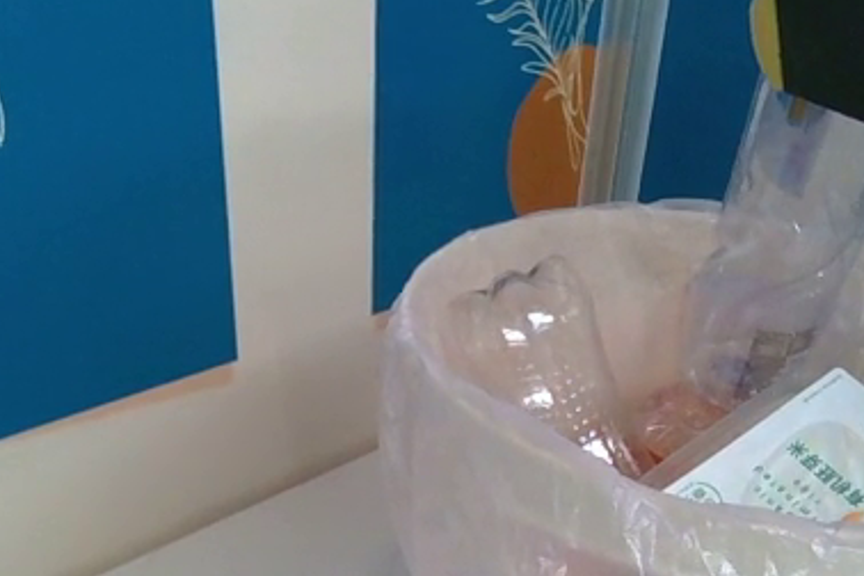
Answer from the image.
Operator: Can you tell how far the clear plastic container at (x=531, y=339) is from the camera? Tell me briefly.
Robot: Roughly 39.6 cm from the viewpoint.
